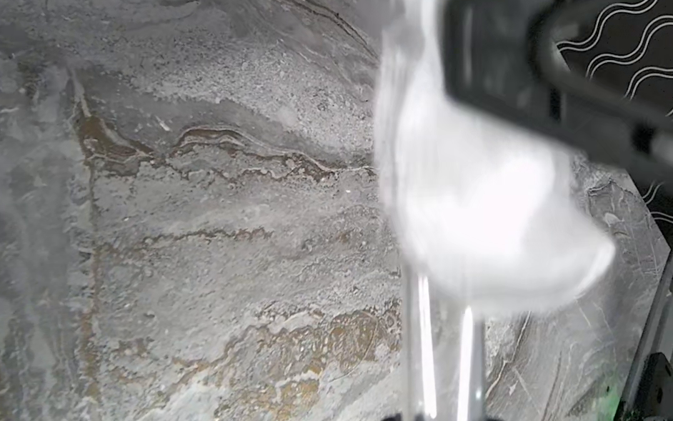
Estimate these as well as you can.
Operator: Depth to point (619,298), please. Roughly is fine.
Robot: about 42 cm
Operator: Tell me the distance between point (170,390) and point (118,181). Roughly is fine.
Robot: about 9 cm
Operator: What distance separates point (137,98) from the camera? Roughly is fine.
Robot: about 25 cm
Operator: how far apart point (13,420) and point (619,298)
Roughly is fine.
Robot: about 44 cm
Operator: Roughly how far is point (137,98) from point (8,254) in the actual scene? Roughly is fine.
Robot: about 8 cm
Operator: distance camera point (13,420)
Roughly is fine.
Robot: about 19 cm
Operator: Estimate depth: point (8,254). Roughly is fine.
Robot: about 21 cm
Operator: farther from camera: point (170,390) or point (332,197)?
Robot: point (332,197)
